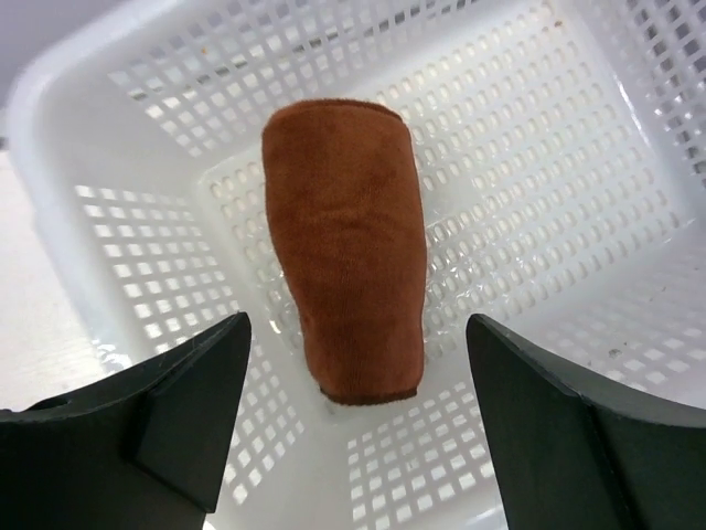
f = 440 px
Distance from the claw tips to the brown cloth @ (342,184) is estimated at 0.082 metres.
